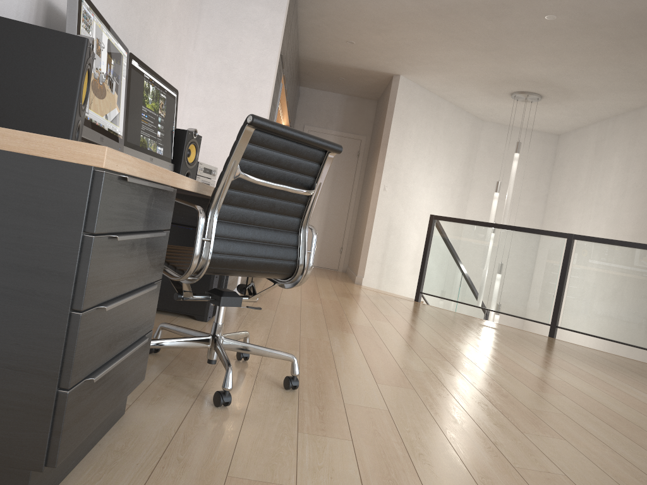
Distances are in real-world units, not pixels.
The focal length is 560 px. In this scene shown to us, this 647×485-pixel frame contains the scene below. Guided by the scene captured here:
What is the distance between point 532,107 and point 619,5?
129 inches

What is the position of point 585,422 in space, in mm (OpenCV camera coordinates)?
(1185, 816, 2536)

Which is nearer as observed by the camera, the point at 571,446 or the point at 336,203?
the point at 571,446

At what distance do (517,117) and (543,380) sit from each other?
5.69 m

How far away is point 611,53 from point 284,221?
4429mm

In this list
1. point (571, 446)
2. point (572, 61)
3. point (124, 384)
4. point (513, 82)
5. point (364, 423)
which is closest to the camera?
point (124, 384)

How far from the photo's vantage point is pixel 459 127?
324 inches

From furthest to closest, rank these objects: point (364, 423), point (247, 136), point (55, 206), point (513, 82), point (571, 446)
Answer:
point (513, 82)
point (571, 446)
point (364, 423)
point (247, 136)
point (55, 206)

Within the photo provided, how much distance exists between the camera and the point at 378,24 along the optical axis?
18.0 feet

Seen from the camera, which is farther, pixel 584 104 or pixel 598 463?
pixel 584 104

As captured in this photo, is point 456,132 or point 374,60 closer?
point 374,60

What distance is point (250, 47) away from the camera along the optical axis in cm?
403

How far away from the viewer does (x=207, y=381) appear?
2.16 metres

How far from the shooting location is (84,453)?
1395 millimetres

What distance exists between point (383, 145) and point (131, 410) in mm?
5821

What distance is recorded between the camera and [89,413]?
1239mm

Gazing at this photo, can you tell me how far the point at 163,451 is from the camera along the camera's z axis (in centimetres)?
151

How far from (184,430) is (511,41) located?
4917mm

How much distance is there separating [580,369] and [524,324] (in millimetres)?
5151

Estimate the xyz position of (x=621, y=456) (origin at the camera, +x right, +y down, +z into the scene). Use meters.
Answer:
(1.14, 0.82, 2.14)

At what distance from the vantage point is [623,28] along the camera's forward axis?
4606 mm

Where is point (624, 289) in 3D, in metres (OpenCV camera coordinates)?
(2.66, 0.42, 4.95)

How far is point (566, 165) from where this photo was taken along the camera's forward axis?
8321 mm
